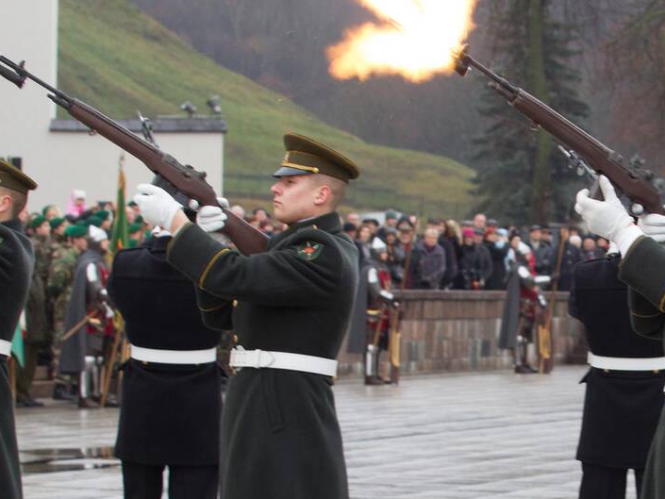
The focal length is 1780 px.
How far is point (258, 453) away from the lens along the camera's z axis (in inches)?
256

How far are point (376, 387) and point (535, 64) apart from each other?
528 inches

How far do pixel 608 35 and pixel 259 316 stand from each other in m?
33.6

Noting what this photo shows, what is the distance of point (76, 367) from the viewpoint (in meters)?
17.7

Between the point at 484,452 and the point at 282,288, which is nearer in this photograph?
the point at 282,288

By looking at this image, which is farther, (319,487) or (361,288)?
(361,288)

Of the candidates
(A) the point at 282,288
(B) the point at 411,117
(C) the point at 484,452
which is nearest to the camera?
(A) the point at 282,288

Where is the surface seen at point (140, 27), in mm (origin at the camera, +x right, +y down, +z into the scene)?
(-8588, -9895, 79416)

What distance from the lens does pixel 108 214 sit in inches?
770

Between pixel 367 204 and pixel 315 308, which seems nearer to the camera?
pixel 315 308

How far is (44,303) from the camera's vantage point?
18320mm

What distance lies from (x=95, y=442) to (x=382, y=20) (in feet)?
18.8

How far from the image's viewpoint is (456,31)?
31.9ft

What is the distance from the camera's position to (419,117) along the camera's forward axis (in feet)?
199

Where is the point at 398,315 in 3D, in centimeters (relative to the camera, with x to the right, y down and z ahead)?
(81, 81, 2190)

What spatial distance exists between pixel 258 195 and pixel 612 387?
52.1m

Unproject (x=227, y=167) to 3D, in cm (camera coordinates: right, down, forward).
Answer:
(-418, -328, 7101)

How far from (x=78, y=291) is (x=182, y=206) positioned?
1054cm

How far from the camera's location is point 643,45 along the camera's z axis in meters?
36.4

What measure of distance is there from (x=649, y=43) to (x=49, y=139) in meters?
13.2

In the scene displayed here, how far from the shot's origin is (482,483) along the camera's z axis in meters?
12.5

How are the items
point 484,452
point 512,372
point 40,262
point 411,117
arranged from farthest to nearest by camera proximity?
point 411,117 > point 512,372 > point 40,262 > point 484,452

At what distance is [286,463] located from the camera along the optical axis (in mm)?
6493
